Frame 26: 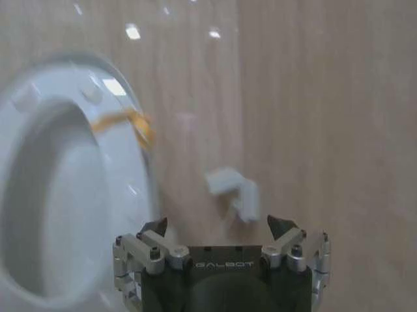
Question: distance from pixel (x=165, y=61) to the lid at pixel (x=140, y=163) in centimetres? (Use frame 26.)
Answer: 43

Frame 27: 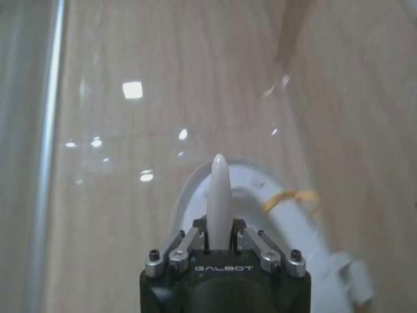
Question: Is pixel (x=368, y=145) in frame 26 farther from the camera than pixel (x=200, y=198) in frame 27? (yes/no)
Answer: no

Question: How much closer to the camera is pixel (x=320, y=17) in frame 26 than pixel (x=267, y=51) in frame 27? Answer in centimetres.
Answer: 83

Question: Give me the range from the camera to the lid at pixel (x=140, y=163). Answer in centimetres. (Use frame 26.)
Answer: 39

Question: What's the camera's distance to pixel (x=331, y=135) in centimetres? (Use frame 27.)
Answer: 85

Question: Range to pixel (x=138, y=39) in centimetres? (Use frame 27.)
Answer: 107

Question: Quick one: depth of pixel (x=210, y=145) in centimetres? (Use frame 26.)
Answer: 74

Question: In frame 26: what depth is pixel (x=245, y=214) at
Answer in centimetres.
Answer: 69

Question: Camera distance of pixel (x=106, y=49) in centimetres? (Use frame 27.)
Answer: 101

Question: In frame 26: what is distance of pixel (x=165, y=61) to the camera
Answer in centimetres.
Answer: 73

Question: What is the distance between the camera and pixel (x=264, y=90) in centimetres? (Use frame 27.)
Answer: 109

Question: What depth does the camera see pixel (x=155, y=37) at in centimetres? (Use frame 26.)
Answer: 73

